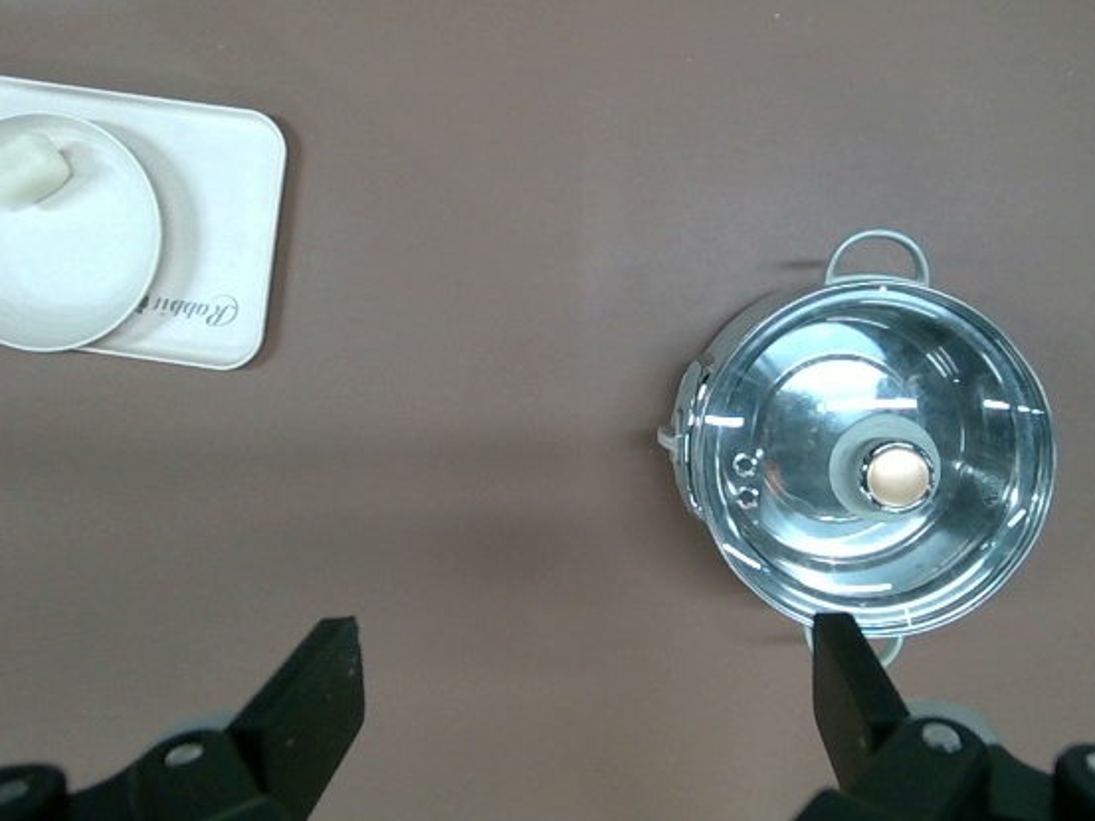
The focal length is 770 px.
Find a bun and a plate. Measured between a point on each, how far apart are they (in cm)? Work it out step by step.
Bun: pixel (32, 169), depth ≈ 63.9 cm
Plate: pixel (80, 268), depth ≈ 64.8 cm
Gap across the image ≈ 8.9 cm
Depth gap = 64.8 - 63.9 = 0.9 cm
Total distance = sqrt(gap across the image^2 + depth gap^2) = sqrt(8.9^2 + 0.9^2) = 8.9 cm
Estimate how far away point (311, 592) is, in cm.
65.4
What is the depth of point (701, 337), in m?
0.639
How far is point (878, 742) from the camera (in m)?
0.111
